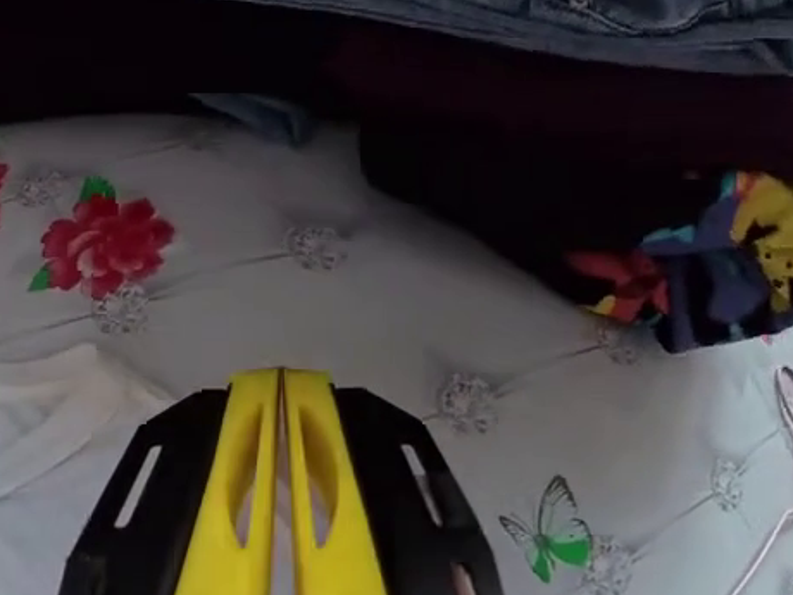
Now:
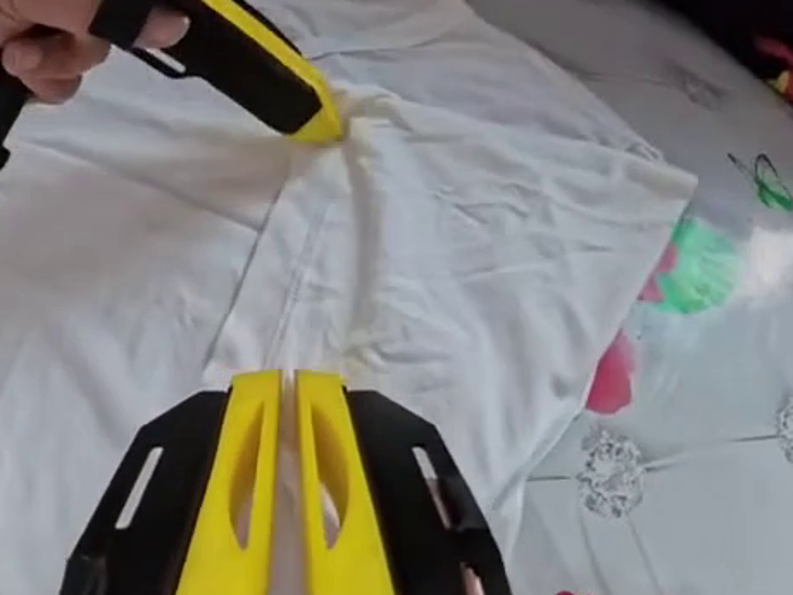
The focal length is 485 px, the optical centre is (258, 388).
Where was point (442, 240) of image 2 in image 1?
out of view
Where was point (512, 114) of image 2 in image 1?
hidden
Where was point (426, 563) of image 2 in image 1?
on the gripper
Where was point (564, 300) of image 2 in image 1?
out of view
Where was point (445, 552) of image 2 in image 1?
on the gripper
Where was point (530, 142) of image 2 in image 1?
out of view
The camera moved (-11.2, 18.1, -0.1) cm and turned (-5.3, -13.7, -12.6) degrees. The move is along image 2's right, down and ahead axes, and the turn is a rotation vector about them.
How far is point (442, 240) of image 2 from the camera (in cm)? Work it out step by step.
Match in image 1: out of view, so can't triangulate
Depth by eye: about 16.7 cm
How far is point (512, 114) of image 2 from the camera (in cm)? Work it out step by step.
Match in image 1: hidden, so can't triangulate
Depth by eye: about 18.2 cm
